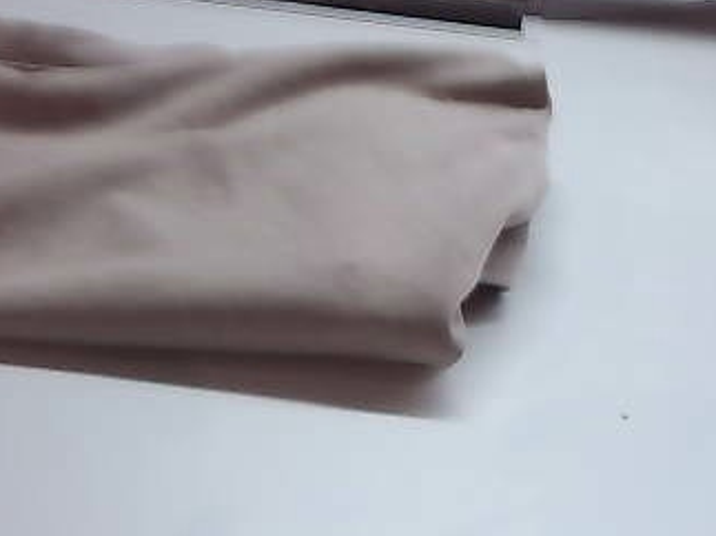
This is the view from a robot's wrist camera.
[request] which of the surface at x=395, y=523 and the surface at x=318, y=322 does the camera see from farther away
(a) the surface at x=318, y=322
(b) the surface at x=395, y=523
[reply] (a) the surface at x=318, y=322
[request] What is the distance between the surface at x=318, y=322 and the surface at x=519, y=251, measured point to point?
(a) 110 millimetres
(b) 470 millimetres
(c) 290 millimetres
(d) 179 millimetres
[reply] (a) 110 millimetres
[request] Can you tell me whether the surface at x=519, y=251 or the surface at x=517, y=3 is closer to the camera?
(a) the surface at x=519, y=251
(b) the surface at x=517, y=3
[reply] (a) the surface at x=519, y=251
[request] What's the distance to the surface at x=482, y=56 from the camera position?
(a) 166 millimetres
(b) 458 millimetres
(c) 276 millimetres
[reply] (b) 458 millimetres
